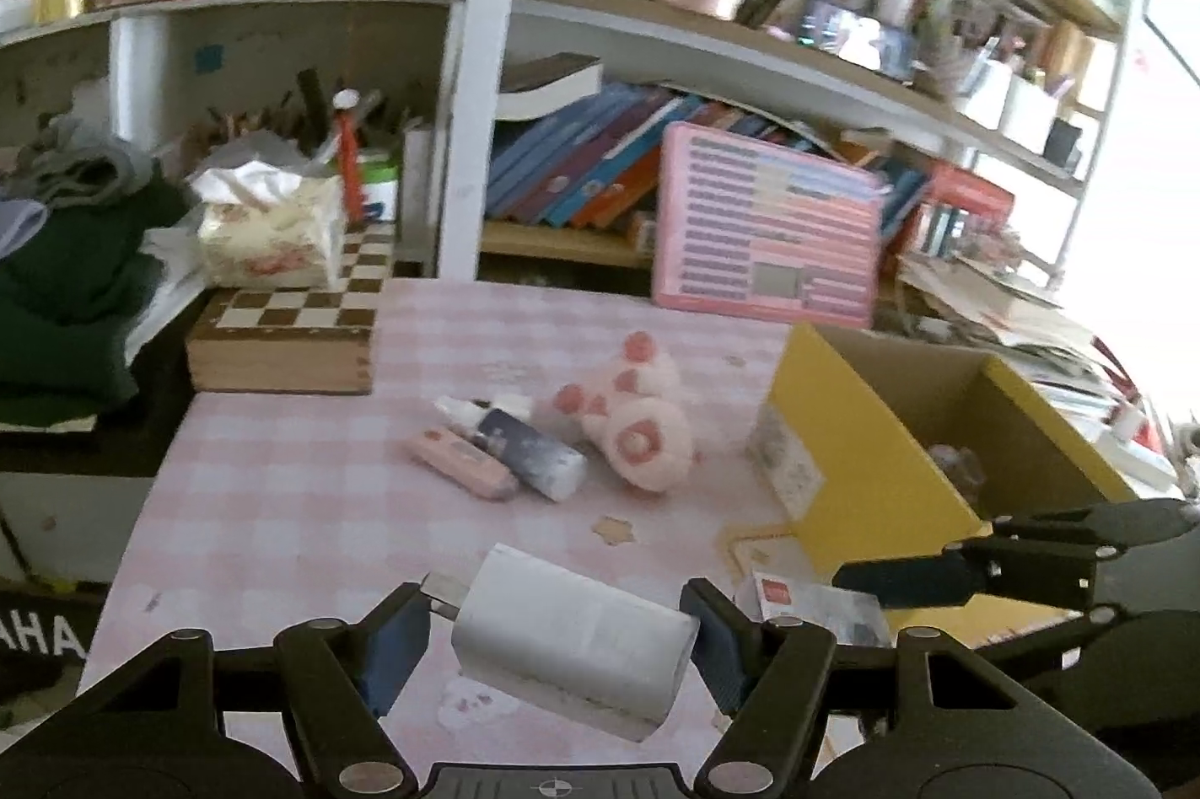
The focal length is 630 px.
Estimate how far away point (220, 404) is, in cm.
42.7
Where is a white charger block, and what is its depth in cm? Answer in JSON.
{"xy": [562, 641], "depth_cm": 12.4}
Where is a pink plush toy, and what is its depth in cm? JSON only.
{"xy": [628, 410], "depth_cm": 40.3}
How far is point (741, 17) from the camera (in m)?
0.604
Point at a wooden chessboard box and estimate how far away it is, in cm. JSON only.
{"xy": [253, 341], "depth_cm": 42.1}
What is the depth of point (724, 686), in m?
0.108
